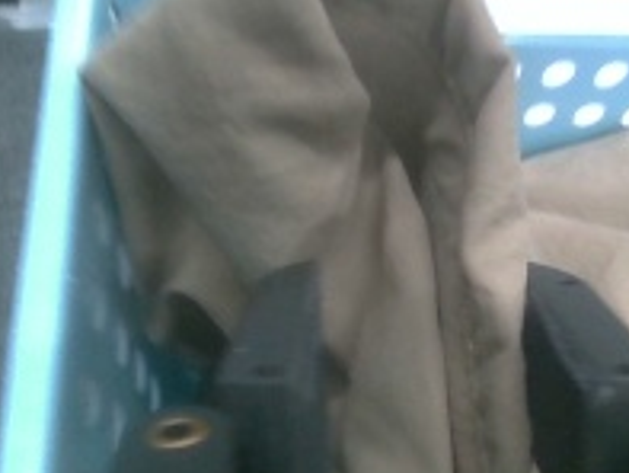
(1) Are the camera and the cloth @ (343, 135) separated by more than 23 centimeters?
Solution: no
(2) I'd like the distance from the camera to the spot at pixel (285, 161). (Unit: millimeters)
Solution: The camera is 96 millimeters from the spot at pixel (285, 161).
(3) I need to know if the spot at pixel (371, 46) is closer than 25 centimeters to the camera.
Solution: yes
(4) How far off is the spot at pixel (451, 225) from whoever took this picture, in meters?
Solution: I'd estimate 0.103 meters.
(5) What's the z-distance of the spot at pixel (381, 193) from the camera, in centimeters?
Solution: About 10.9 centimeters from the camera.
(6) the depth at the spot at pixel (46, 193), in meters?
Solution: About 0.103 meters from the camera.
